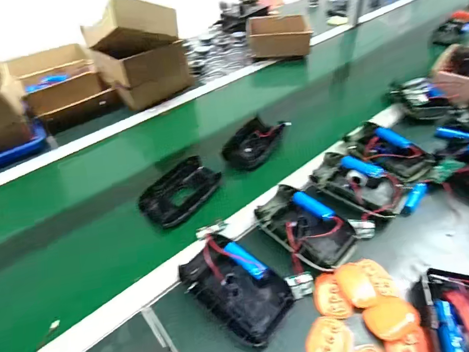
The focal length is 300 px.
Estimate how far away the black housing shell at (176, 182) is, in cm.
55.6
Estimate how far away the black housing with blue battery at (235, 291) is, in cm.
41.3
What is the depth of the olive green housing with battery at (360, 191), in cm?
53.4
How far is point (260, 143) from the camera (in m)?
0.64
